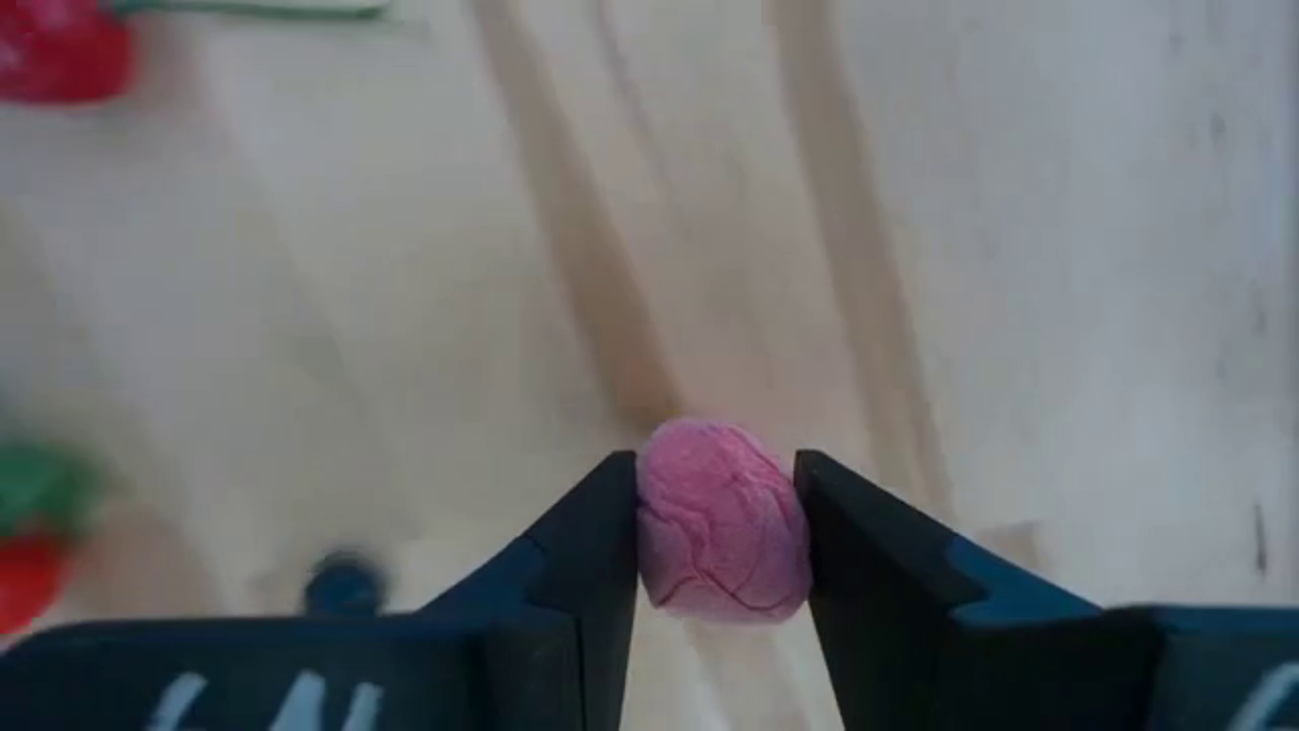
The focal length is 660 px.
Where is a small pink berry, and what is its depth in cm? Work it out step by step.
Position in the image: (723, 520)
Endpoints: (723, 423), (723, 622)
Span in the image = 622 − 423 = 199 px
Real span ≈ 2.8 cm
Distance = focal length × real span ÷ span in the image = 660 × 2.8 ÷ 199 = 9.3 cm
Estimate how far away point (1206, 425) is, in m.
0.113
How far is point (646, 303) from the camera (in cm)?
11.0
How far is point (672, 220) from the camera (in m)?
0.105
